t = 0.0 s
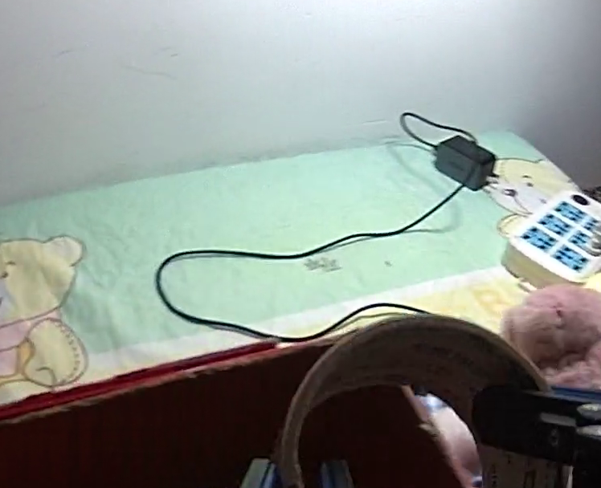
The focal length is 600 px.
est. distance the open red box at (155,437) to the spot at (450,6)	23.8 inches
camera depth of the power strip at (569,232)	23.0 inches
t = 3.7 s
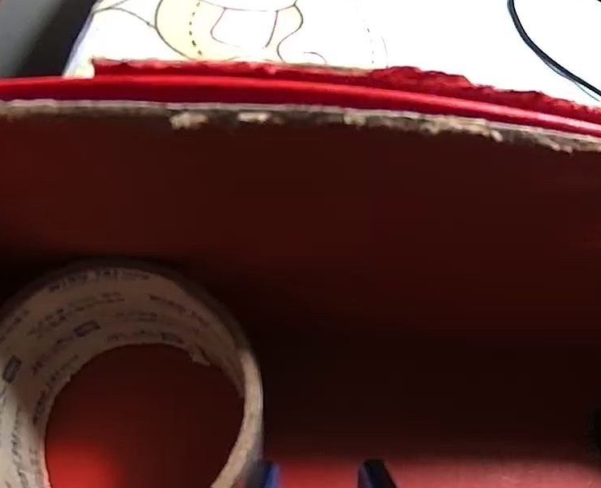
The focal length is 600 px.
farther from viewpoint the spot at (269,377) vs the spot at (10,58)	The spot at (10,58)
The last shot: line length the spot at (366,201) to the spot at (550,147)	1.6 inches
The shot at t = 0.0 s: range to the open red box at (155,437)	12.0 inches
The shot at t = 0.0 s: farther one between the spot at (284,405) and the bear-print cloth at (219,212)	The bear-print cloth at (219,212)
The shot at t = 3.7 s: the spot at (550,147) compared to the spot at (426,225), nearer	The spot at (550,147)
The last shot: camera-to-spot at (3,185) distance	4.8 inches
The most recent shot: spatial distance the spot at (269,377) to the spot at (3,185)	4.6 inches
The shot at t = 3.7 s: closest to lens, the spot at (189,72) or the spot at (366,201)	The spot at (189,72)
